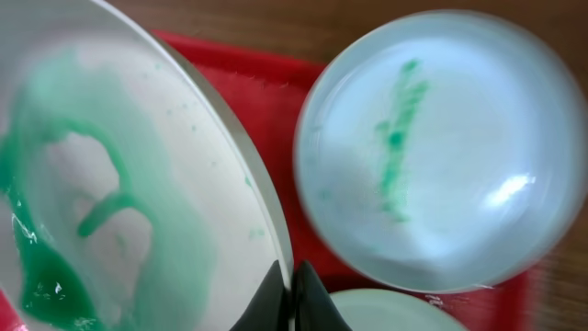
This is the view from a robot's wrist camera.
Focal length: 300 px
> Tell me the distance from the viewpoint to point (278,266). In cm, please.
About 8.6 cm.
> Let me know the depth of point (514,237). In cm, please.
About 20.1 cm.
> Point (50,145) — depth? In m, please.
About 0.124 m.
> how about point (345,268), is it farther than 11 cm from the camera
Yep.
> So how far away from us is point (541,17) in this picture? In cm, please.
About 23.9 cm.
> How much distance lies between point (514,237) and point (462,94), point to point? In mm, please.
About 105 mm.
